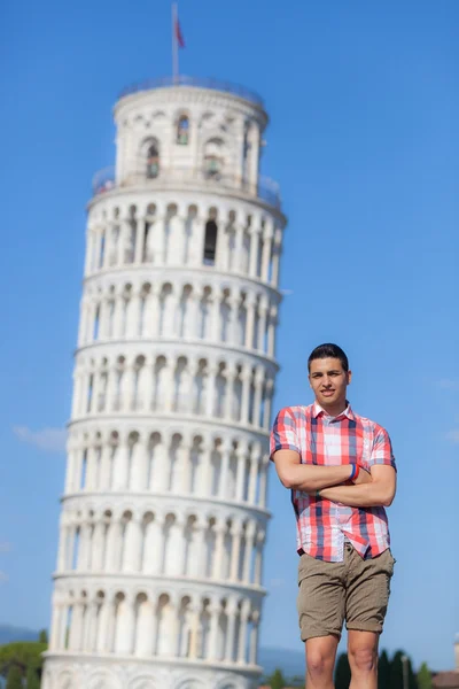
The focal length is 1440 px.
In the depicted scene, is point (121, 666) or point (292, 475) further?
point (121, 666)

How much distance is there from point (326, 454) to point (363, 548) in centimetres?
63

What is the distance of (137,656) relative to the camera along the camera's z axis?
75812 mm

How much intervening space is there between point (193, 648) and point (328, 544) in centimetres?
7013

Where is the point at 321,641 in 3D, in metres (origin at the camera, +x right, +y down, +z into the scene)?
(0.54, 1.74, 8.42)

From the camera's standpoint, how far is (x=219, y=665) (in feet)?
250

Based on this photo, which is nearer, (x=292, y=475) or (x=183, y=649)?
(x=292, y=475)

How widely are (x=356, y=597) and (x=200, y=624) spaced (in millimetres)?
70379

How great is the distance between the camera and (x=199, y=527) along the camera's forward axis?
78.2m

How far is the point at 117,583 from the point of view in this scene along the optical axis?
7738 cm

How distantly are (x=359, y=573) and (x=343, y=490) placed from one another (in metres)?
0.49

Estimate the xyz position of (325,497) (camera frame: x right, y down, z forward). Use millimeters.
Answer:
(568, 909, 8516)

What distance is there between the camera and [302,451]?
8.72 m

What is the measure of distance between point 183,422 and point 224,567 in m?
8.31

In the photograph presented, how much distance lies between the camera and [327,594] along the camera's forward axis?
8.44 meters

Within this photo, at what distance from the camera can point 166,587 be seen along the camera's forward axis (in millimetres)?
76625

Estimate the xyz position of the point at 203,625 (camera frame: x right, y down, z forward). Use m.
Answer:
(-1.40, 15.23, 77.94)

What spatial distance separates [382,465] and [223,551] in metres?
70.9

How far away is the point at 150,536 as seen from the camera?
7806 centimetres

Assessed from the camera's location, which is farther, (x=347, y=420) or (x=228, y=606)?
(x=228, y=606)

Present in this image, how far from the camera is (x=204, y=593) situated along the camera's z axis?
254 feet
